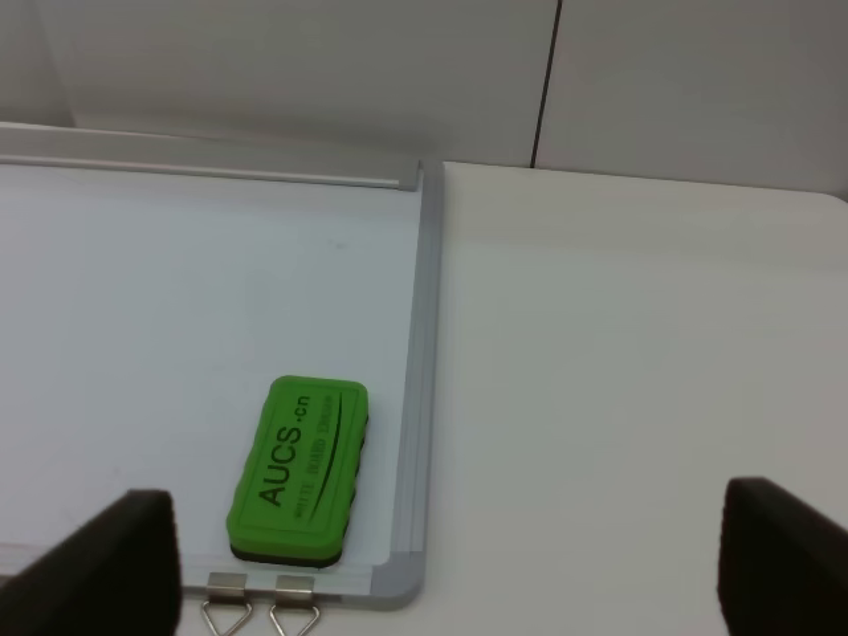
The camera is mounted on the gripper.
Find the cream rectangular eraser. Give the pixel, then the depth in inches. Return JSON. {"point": null, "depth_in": null}
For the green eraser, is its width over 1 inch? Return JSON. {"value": true}
